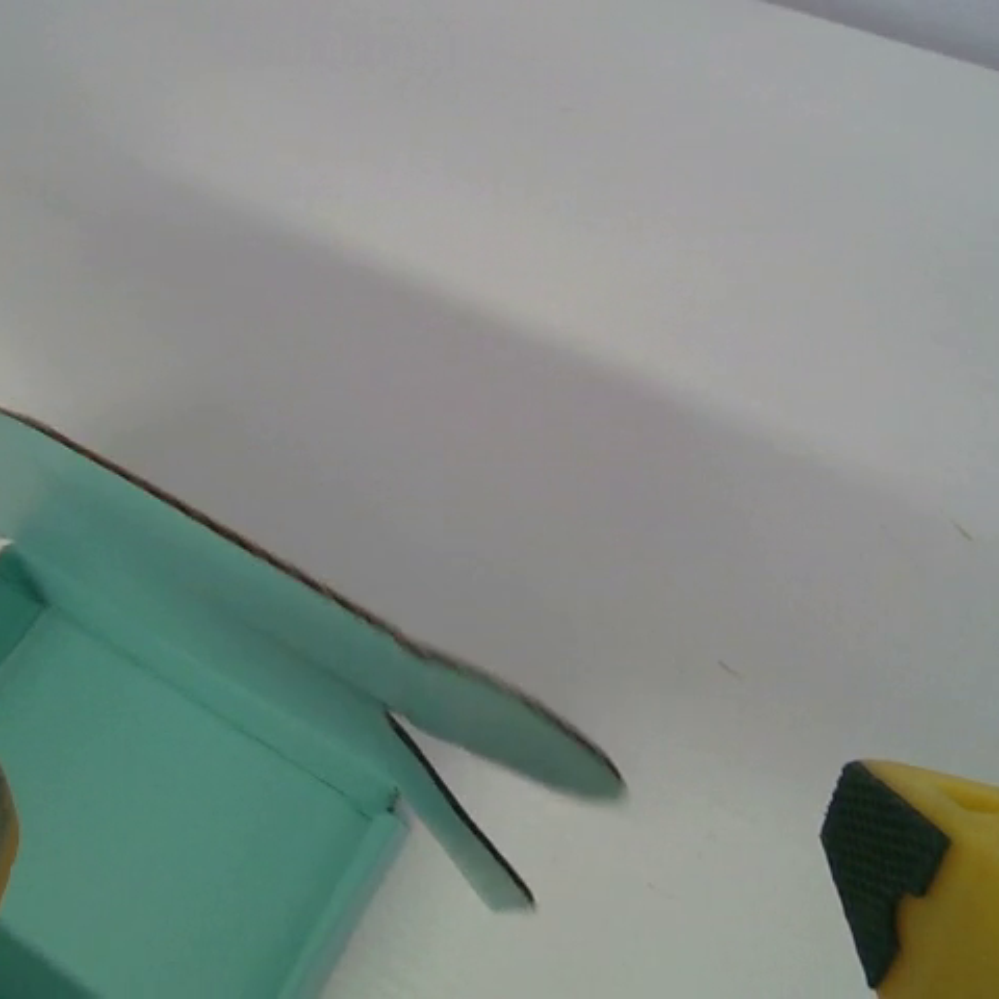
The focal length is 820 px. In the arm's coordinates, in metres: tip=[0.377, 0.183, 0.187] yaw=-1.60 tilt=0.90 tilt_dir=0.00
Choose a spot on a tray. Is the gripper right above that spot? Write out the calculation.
Tray: pixel (140, 812)
Spot straight below the gripper: (440, 854)
Offset right in the picture ≈ -0.094 m
Offset up in the picture ≈ 0.013 m
Picture right, in the arm's axes = (cos(yaw), sin(yaw)) = (cos(-1.60), sin(-1.60)) = (-0.029, -1.000)
Picture up, in the arm's axes = (-sin(yaw), cos(yaw)) = (1.000, -0.029)
Move = offset right × picture right + offset up × picture up = -0.094 × (-0.029, -1.000) + 0.013 × (1.000, -0.029) = (0.016, 0.094) m
Goal = tip + move = (0.377, 0.183) + (0.016, 0.094) = (0.393, 0.277) m
Distance to move = √(0.016² + 0.094²) = 0.095 m
Lined up (within 0.02 m)? 0.095 ≥ 0.02, so no
